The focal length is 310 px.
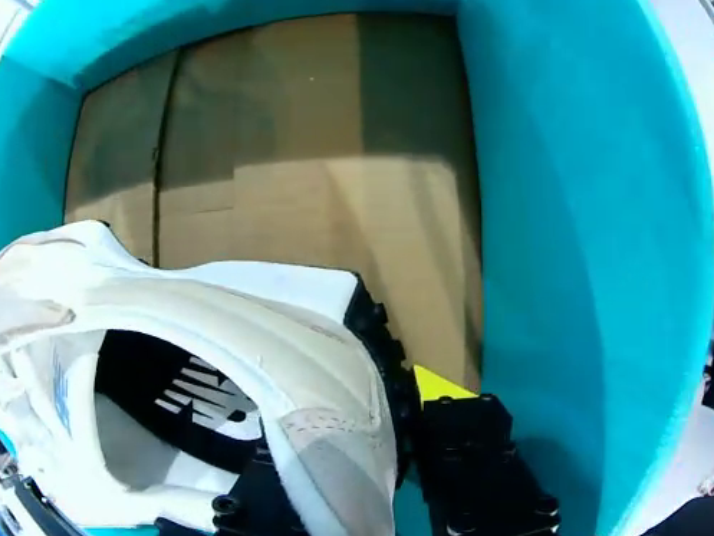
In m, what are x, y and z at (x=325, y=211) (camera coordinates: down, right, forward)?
(-0.031, -0.018, 0.166)

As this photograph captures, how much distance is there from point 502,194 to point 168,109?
0.23 metres

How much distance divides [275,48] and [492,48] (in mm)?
142

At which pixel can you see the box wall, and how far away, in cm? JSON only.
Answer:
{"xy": [575, 188], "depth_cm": 7.2}

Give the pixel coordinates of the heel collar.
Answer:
(318, 404)

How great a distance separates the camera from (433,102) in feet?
0.52

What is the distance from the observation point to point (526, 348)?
0.11 meters

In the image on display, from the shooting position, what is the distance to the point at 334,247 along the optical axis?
167mm

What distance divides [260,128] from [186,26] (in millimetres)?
120

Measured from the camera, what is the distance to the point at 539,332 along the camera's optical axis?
0.10m

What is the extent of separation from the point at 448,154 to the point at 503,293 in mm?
85

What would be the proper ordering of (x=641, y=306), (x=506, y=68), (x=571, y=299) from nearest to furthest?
(x=641, y=306), (x=571, y=299), (x=506, y=68)

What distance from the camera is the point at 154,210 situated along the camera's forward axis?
17.6 centimetres

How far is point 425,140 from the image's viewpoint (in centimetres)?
16.1

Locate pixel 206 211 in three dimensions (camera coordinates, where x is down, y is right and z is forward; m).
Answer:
(-0.034, -0.095, 0.172)

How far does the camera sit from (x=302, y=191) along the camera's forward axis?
16.6 centimetres

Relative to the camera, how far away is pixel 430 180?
0.16 m

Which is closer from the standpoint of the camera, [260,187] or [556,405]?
[556,405]
